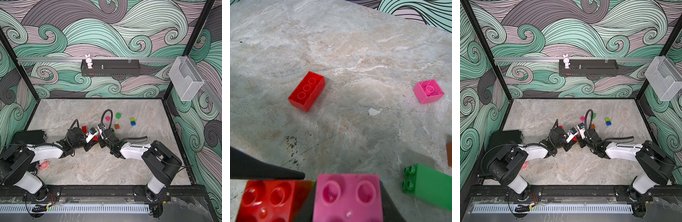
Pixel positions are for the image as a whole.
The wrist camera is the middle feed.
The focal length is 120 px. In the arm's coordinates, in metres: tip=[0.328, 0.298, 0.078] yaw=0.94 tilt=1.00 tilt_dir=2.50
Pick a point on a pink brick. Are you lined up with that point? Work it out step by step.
Pink brick: pixel (348, 197)
Spot straight below the gripper: (346, 180)
Offset right in the picture ≈ 0.000 m
Offset up in the picture ≈ -0.008 m
Picture right, in the arm's axes = (cos(yaw), sin(yaw)) = (cos(0.94), sin(0.94)) = (0.590, 0.808)
Picture up, in the arm's axes = (-sin(yaw), cos(yaw)) = (-0.808, 0.590)
Move = offset right * picture right + offset up * picture up = 0.000 * (0.590, 0.808) + (-0.008) * (-0.808, 0.590) = (0.006, -0.005) m
Goal = tip + move = (0.328, 0.298) + (0.006, -0.005) = (0.334, 0.293) m
Distance to move = sqrt(0.006^2 + (-0.005)^2) = 0.008 m
Lined up (within 0.02 m)? 0.008 < 0.02, so yes
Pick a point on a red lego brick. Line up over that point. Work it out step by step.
Red lego brick: pixel (272, 199)
Spot straight below the gripper: (346, 180)
Offset right in the picture ≈ -0.042 m
Offset up in the picture ≈ -0.010 m
Picture right, in the arm's axes = (cos(yaw), sin(yaw)) = (cos(0.94), sin(0.94)) = (0.590, 0.808)
Picture up, in the arm's axes = (-sin(yaw), cos(yaw)) = (-0.808, 0.590)
Move = offset right * picture right + offset up * picture up = -0.042 * (0.590, 0.808) + (-0.010) * (-0.808, 0.590) = (-0.017, -0.040) m
Goal = tip + move = (0.328, 0.298) + (-0.017, -0.040) = (0.311, 0.258) m
Distance to move = sqrt((-0.017)^2 + (-0.040)^2) = 0.043 m
Already lined up (within 0.02 m)? 0.043 >= 0.02, so no
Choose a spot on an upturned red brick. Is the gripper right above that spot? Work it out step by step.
Upturned red brick: pixel (306, 91)
Spot straight below the gripper: (346, 180)
Offset right in the picture ≈ -0.065 m
Offset up in the picture ≈ 0.123 m
Picture right, in the arm's axes = (cos(yaw), sin(yaw)) = (cos(0.94), sin(0.94)) = (0.590, 0.808)
Picture up, in the arm's axes = (-sin(yaw), cos(yaw)) = (-0.808, 0.590)
Move = offset right * picture right + offset up * picture up = -0.065 * (0.590, 0.808) + 0.123 * (-0.808, 0.590) = (-0.138, 0.020) m
Goal = tip + move = (0.328, 0.298) + (-0.138, 0.020) = (0.190, 0.318) m
Distance to move = sqrt((-0.138)^2 + 0.020^2) = 0.139 m
Lined up (within 0.02 m)? 0.139 >= 0.02, so no
